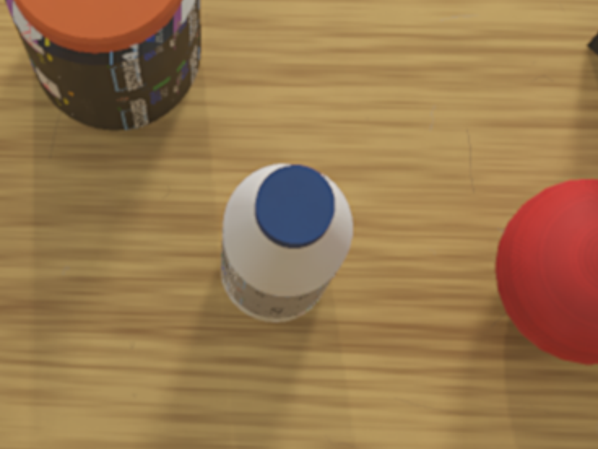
**Is pixel (394, 334) or is pixel (299, 202) the farther one from the camera?**
pixel (394, 334)

**Give me the depth of pixel (374, 150). Report lengths in inches. Leave out the unit.**
27.3

**how far pixel (485, 448) from pixel (299, 202)
Report lengths in inches. Leave out the unit.**
8.2

**From where this photo was taken, how far away is pixel (288, 142)? Report lengths in inches. Leave out the unit.**
27.2

